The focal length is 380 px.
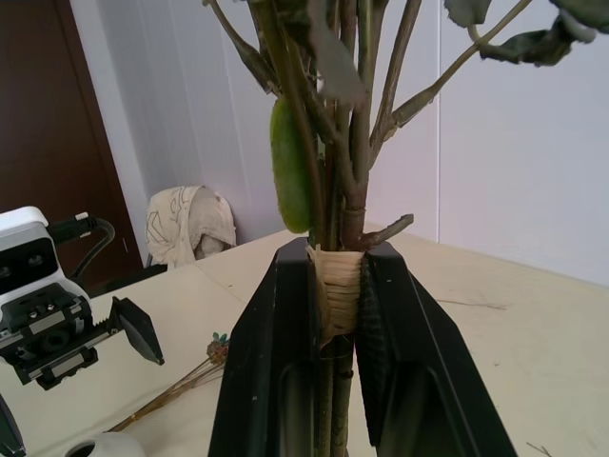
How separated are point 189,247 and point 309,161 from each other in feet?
3.416

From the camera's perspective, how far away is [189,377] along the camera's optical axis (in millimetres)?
437

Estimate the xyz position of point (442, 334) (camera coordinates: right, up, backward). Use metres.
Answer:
(0.024, -0.018, -0.063)

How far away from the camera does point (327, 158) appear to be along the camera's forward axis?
74mm

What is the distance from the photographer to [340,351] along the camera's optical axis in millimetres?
84

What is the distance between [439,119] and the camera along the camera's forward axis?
0.637 metres

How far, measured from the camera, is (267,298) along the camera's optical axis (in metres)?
0.069

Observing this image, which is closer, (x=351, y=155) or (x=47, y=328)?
(x=351, y=155)

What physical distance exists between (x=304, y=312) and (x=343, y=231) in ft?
0.069

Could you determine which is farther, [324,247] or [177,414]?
[177,414]

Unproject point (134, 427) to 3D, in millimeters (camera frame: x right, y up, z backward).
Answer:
(-170, -204, -383)

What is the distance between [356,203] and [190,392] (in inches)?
16.17

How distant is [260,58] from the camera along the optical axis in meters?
0.070

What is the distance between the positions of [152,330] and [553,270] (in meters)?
0.578

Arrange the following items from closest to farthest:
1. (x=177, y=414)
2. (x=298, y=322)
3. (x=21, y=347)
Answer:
1. (x=298, y=322)
2. (x=21, y=347)
3. (x=177, y=414)

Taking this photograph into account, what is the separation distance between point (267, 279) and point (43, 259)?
237mm

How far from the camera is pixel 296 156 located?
7.3 centimetres

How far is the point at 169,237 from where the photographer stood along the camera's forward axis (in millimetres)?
1134

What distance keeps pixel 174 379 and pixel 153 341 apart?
224 millimetres

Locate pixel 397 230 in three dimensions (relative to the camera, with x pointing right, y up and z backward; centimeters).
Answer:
(2.3, 0.0, -8.8)

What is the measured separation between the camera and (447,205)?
2.220 feet

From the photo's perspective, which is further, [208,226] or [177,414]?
[208,226]

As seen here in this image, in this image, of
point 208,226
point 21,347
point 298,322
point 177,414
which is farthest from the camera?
point 208,226
